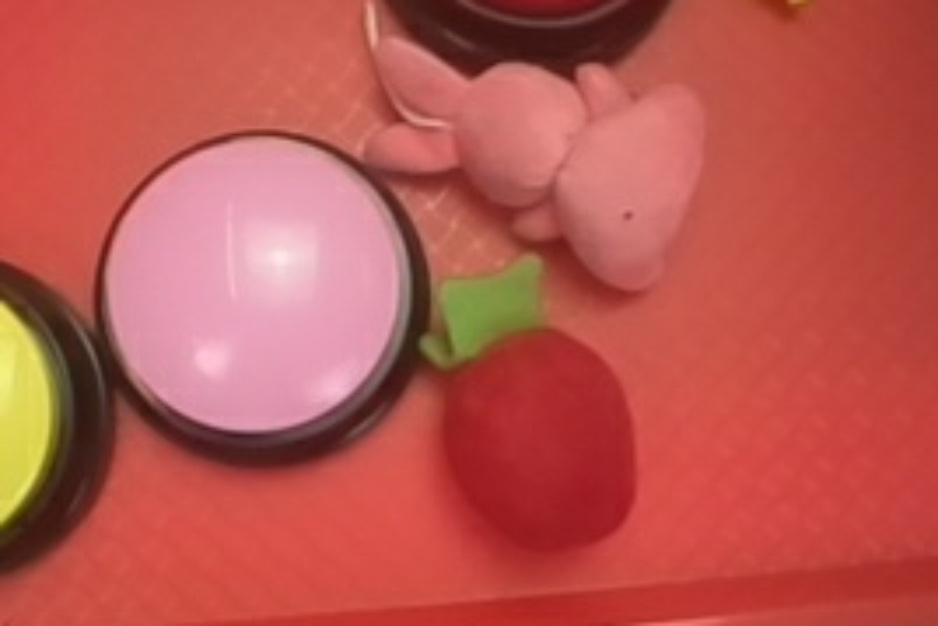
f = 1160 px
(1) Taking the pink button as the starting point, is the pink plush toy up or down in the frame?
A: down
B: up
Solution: B
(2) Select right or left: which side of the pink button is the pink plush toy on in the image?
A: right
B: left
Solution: A
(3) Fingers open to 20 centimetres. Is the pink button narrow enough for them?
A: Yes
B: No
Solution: A
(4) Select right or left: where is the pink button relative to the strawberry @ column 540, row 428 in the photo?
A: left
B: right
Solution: A
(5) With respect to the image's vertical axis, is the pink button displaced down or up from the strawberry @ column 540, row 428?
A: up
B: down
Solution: A
